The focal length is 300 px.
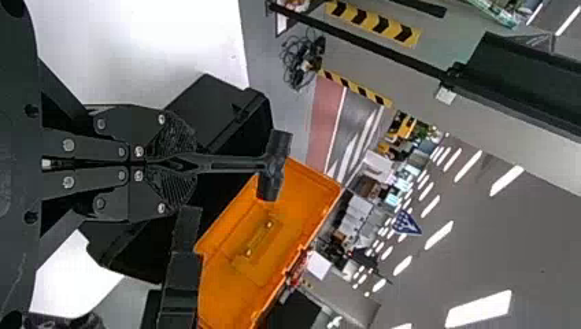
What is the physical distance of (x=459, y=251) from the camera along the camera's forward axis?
4375 millimetres

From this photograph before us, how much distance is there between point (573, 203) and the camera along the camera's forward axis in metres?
2.794

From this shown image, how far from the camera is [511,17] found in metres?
2.222

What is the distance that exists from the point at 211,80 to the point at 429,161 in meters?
9.722

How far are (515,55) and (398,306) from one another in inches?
205.41

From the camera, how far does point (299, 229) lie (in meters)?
0.601

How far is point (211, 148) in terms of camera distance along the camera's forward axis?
1.530 ft

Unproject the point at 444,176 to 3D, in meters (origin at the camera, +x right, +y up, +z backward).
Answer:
(3.670, -0.308, -7.055)

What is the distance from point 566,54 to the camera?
1.972 meters

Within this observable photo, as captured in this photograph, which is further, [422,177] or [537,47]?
[422,177]

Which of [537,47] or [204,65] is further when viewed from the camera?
[537,47]

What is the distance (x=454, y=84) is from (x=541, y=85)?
362 mm

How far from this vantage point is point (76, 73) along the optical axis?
377 millimetres

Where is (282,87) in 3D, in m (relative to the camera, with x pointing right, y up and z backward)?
(-0.064, 0.640, -2.496)

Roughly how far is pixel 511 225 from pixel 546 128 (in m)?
2.641

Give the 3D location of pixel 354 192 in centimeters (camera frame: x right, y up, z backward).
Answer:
(189.7, -87.8, -888.7)

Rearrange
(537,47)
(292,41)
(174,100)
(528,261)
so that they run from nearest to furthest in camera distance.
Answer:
(174,100) < (537,47) < (292,41) < (528,261)

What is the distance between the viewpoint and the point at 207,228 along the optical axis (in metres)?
0.568

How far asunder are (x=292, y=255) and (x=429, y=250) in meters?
5.806

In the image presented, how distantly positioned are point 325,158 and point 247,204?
4390 millimetres

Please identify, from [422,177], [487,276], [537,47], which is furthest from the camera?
[422,177]

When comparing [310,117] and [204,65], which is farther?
[310,117]

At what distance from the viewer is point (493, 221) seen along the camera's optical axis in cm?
394.1
